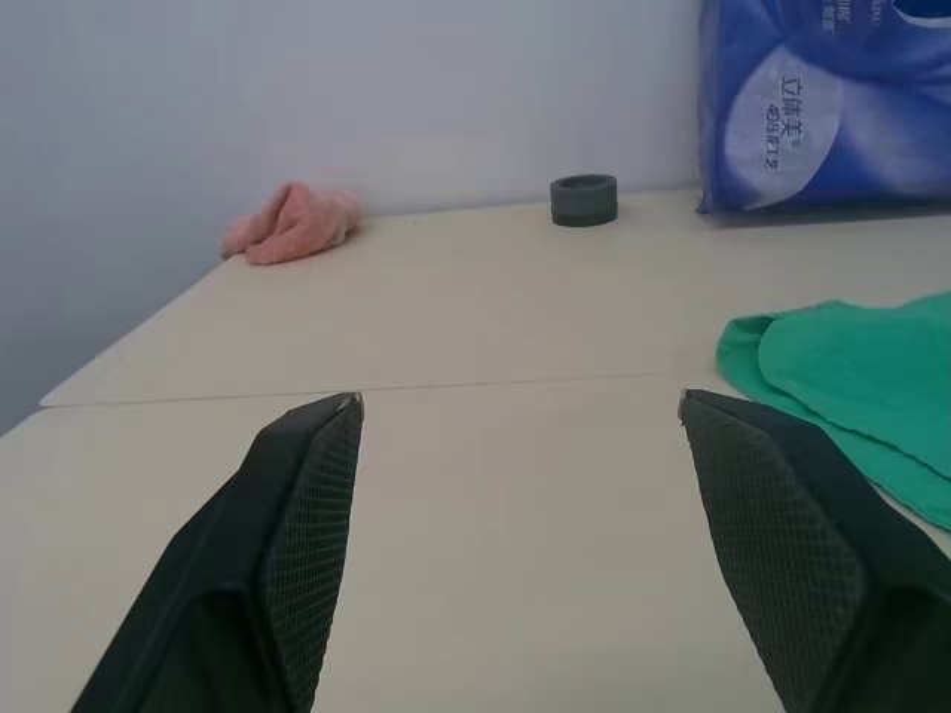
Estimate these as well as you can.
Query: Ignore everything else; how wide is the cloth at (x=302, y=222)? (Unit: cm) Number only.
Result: 7.0
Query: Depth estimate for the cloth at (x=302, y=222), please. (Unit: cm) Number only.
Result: 56.8
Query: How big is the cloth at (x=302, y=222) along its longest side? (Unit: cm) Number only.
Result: 15.5
